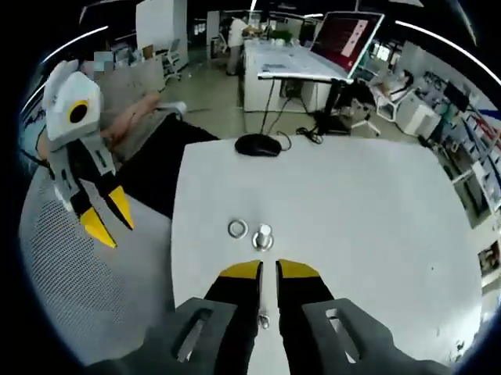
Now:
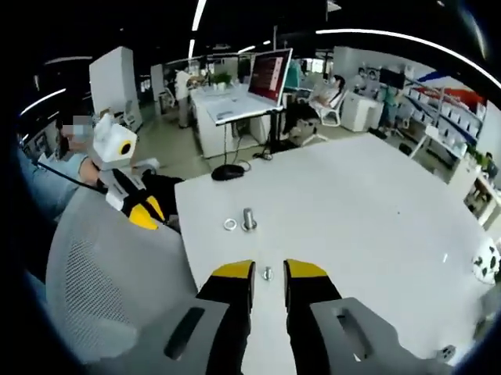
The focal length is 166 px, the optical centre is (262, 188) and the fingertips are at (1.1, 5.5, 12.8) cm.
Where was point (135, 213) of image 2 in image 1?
[84, 223]
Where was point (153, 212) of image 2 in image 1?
[117, 211]
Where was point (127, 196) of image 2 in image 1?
[76, 194]
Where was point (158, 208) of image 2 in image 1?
[125, 206]
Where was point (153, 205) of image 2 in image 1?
[117, 202]
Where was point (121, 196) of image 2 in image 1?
[69, 193]
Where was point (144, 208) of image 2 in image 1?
[97, 213]
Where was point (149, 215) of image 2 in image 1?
[103, 222]
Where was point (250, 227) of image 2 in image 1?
[262, 246]
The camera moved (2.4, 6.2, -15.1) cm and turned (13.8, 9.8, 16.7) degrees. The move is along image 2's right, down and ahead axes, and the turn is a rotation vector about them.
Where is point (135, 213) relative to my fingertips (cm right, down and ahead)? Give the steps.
Same point in image 1: (84, 223)
Lens distortion: too large to triangulate
Depth by eye ≈ 19.5 cm
Right of the camera ≈ -19.1 cm
Down from the camera ≈ 3.8 cm
From the fingertips = (right, down, depth) - fingertips = (-19.1, 3.8, 19.5) - (1.1, 5.5, 12.8) = (-20.2, -1.7, 6.7) cm
Between the fingers? no
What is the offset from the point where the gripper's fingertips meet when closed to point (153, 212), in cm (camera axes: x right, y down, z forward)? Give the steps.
Same point in image 1: (117, 211)
Lens distortion: too large to triangulate
Depth by eye ≈ 23.5 cm
Right of the camera ≈ -18.4 cm
Down from the camera ≈ 4.0 cm
From the fingertips = (right, down, depth) - fingertips = (-18.4, 4.0, 23.5) - (1.1, 5.5, 12.8) = (-19.5, -1.5, 10.7) cm
Between the fingers? no
